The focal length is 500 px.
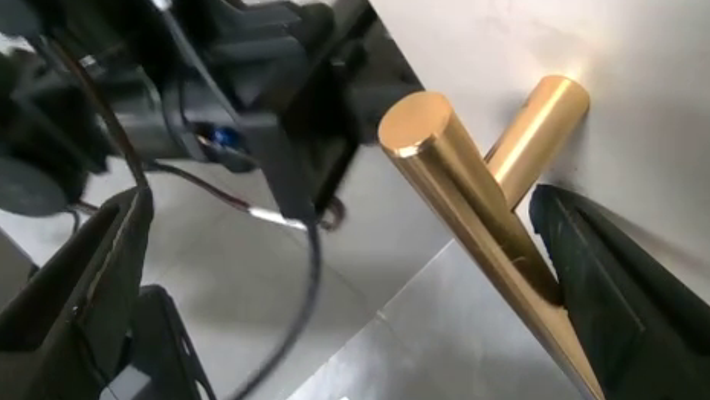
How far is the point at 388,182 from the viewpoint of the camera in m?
0.73

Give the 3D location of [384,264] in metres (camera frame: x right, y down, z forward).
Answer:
(0.046, 0.106, 0.816)

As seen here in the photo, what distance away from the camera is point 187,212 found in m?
0.61

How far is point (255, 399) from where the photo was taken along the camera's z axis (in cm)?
86.2

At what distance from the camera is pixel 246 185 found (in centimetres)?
63.5

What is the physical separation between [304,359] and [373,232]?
26.6 cm

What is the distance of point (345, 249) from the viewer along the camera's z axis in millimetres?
766

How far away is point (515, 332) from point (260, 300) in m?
0.38

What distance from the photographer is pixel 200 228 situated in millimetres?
632

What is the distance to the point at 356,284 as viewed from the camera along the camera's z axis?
0.81 meters

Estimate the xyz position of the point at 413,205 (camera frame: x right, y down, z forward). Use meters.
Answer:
(0.088, 0.009, 0.780)

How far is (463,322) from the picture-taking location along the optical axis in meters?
0.79

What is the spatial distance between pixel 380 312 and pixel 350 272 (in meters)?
0.12

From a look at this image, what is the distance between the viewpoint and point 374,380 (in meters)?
0.82

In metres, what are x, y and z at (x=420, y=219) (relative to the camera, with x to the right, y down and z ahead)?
(0.103, 0.031, 0.807)
